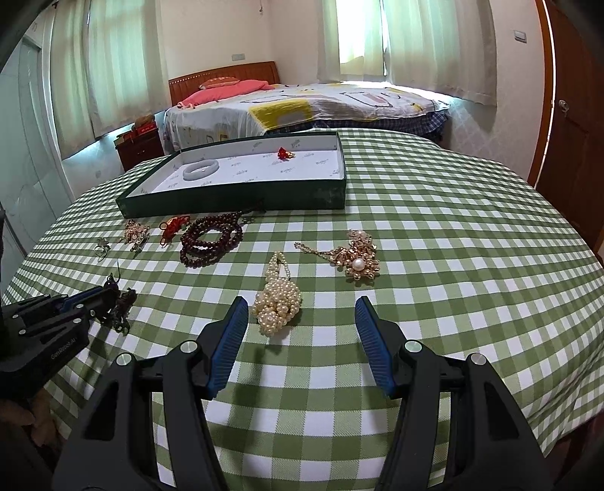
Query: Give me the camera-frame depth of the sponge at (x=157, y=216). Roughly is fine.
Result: I don't see any sponge in this image.
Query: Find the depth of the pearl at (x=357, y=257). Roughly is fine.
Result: 0.18 m
